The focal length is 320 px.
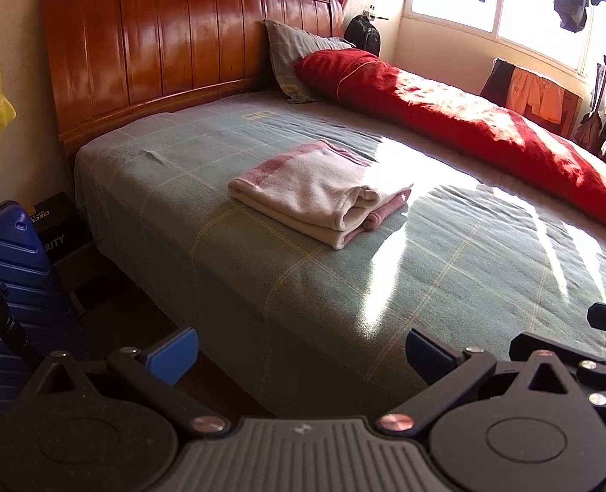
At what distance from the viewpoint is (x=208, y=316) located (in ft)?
1.633

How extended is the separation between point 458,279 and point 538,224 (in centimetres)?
37.8

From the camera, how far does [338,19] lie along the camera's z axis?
4.555 feet

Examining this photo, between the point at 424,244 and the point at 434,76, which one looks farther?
the point at 434,76

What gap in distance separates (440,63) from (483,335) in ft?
8.323

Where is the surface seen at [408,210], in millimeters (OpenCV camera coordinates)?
(183, -62, 532)

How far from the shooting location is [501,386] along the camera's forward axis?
7.7 centimetres

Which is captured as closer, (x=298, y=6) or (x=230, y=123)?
(x=230, y=123)

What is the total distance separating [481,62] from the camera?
1.892 m

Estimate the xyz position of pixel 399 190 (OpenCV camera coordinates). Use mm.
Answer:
(153, -88, 488)

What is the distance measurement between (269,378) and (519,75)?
6.780 feet

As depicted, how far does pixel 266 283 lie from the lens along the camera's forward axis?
1.295 feet

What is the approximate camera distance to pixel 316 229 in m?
0.426

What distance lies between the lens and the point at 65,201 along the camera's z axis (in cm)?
78.1

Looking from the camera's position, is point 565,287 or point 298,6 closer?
point 565,287

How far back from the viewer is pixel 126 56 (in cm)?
70.7

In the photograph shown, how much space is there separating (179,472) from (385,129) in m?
1.003

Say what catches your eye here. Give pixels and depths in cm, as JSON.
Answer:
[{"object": "grey pillow", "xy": [297, 54], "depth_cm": 110.2}, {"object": "green checked bedspread", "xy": [262, 274], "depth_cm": 40.1}, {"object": "blue suitcase", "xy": [32, 283], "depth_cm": 46.7}, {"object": "red quilt", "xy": [477, 115], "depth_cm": 85.1}, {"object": "wooden headboard", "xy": [176, 51], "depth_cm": 83.4}]
